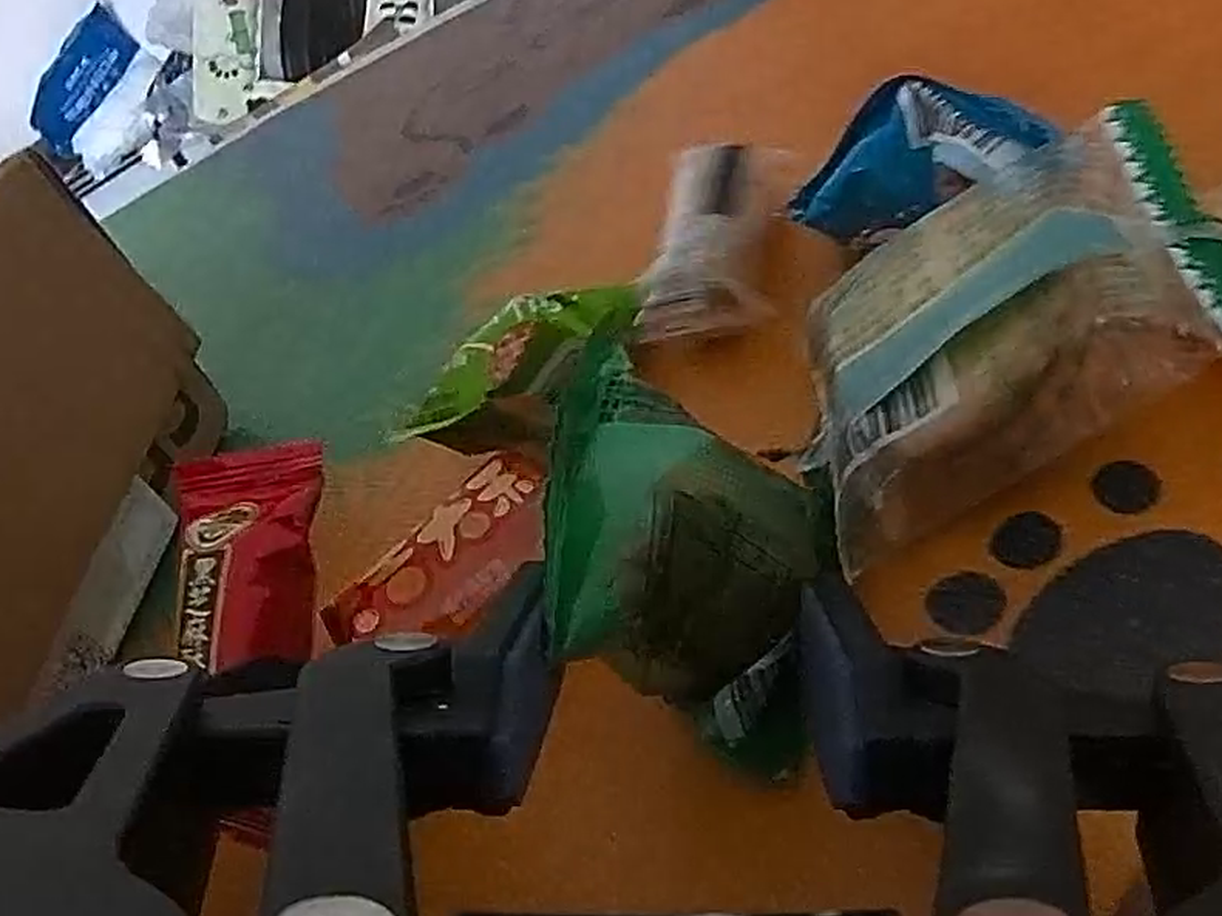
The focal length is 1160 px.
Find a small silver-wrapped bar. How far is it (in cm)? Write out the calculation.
Location: (708, 244)
Edges: (656, 237), (766, 256)
Apparent span = sqrt((766 - 656)^2 + (256 - 237)^2) = 112 px
Actual span: about 2.5 cm
Depth = focal length * actual span / apparent span = 1160 * 2.5 / 112 = 25.9 cm
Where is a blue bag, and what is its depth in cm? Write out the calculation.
Location: (916, 159)
Edges: (789, 208), (1006, 99)
Apparent span = sqrt((1006 - 789)^2 + (208 - 99)^2) = 243 px
Actual span: about 5.0 cm
Depth = focal length * actual span / apparent span = 1160 * 5.0 / 243 = 23.9 cm
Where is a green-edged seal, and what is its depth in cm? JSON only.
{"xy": [1191, 223], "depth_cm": 16.5}
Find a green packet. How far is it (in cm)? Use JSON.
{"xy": [672, 553], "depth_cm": 12.8}
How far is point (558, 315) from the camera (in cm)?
23.9
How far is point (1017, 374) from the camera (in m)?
0.163
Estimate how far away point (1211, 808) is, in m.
0.067
